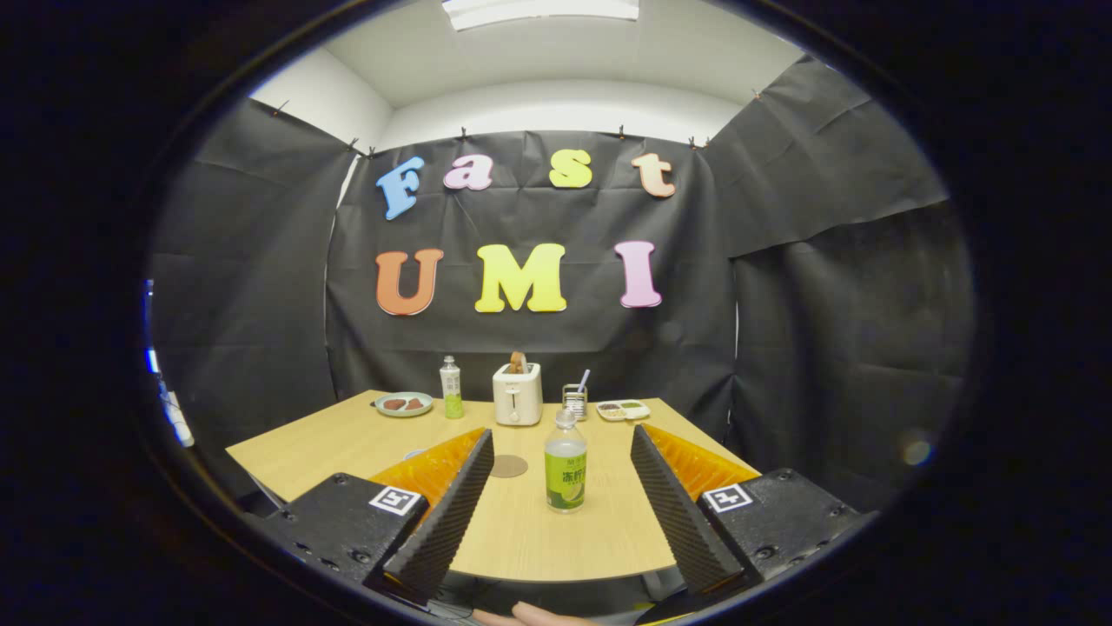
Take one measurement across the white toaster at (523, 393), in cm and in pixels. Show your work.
Real span ≈ 13.1 cm
Edges: (494, 396), (541, 392)
Span in pixels = √((541 − 494)² + (396 − 392)²) = 47 px
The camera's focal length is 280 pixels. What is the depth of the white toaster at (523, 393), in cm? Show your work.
Distance from the camera = focal length × real span / span in pixels = 280 × 13.1 / 47 = 78.0 cm
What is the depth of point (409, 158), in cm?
105.0
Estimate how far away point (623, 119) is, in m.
1.115
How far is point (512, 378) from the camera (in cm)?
73.2
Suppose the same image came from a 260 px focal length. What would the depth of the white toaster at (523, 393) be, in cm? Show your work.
Distance from the camera = focal length × real span / span in pixels = 260 × 13.1 / 47 = 72.5 cm
